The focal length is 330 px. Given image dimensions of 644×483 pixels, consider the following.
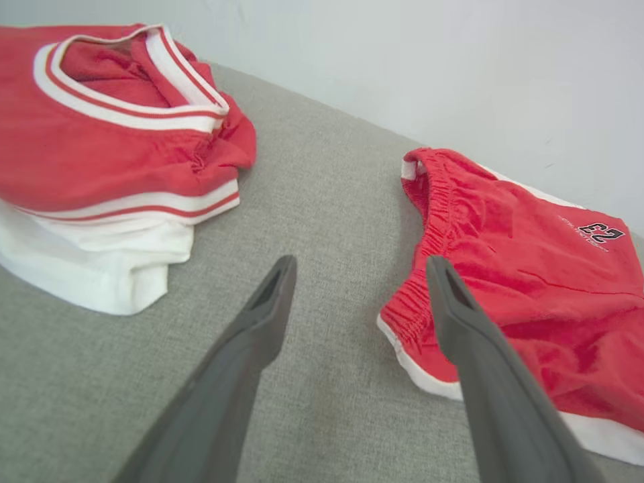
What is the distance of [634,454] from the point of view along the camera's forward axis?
6.41 inches

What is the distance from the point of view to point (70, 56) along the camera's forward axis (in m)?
0.215

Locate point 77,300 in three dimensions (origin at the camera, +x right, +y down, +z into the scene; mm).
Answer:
(-108, 26, 155)

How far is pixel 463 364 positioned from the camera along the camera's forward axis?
7.4 cm

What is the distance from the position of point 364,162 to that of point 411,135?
305 mm

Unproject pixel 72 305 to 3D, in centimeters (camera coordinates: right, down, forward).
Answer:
(-11.1, 2.8, 15.6)

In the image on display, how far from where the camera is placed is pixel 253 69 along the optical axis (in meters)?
0.540

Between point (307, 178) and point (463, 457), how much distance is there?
19.7cm

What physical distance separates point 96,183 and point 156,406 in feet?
0.333

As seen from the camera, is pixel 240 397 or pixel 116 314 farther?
pixel 116 314

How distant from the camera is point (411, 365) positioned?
0.437 ft

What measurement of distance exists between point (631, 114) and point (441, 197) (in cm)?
51.2

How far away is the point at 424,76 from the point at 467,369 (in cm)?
52.3

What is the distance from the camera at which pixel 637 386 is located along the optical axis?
18.3 cm

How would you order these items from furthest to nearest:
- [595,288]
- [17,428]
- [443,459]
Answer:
1. [595,288]
2. [443,459]
3. [17,428]

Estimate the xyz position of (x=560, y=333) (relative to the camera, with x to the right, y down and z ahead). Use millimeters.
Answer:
(145, 57, 187)

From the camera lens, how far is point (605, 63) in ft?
1.389

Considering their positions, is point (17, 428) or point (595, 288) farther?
point (595, 288)

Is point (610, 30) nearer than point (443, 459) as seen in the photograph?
No

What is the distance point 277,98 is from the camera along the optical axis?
0.353 m

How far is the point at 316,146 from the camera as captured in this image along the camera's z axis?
0.291m

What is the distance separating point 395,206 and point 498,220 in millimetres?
81

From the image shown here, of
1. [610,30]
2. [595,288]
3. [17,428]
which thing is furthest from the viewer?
[610,30]
